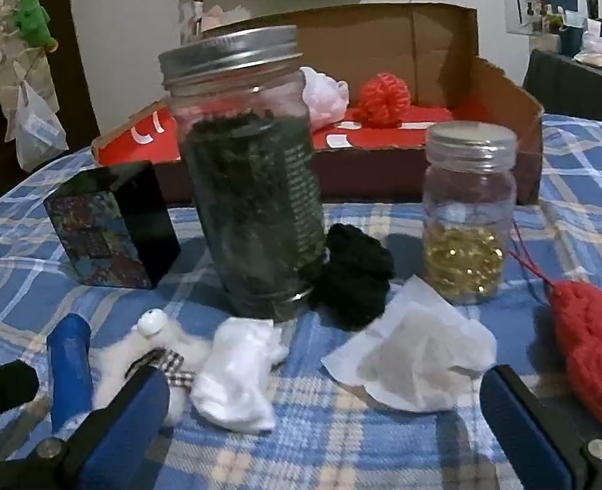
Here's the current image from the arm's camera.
The segment joining the cardboard box located at x=527, y=123 and point x=188, y=295 has a length of 0.248 m.
The depth at point x=554, y=122 is 0.378 m.
The 3D distance between point x=554, y=122 and point x=96, y=356 comes to 0.517 m.
In this image, the depth of the cardboard box located at x=527, y=123 is roughly 0.220 m.
Measured point to point, point x=367, y=406 and point x=517, y=249 are 0.131 m apart.
In camera coordinates, point x=188, y=295 has a depth of 0.204 m.
Looking through the camera, point x=422, y=275 is about 0.190 m away.
Point x=96, y=356 sits 0.173 m from the camera.
